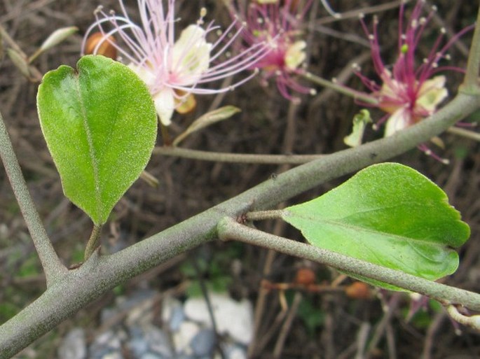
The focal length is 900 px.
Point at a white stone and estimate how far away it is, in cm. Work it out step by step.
Location: (223, 315)
Edge pixels: (186, 301), (252, 326)
Size in the image = √((252 - 186)² + (326 - 301)²) = 71 px
True size ≈ 3.5 cm
Distance = focal length · true size / size in the image = 900 · 3.5 / 71 = 44.4 cm
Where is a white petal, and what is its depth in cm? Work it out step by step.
Location: (190, 55)
Edge pixels: (186, 84), (195, 25)
Size in the image = √((195 - 186)² + (84 - 25)²) = 60 px
True size ≈ 1.5 cm
Distance = focal length · true size / size in the image = 900 · 1.5 / 60 = 22.5 cm
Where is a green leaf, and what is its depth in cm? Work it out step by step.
Location: (385, 222)
Edge pixels: (287, 208), (468, 236)
Size in the image = √((468 - 287)² + (236 - 208)²) = 183 px
True size ≈ 3.3 cm
Distance = focal length · true size / size in the image = 900 · 3.3 / 183 = 16.2 cm
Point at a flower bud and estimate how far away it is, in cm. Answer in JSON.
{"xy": [103, 46], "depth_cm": 21.2}
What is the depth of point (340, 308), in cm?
39.9
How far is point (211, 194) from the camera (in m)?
0.441
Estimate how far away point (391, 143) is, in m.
0.196
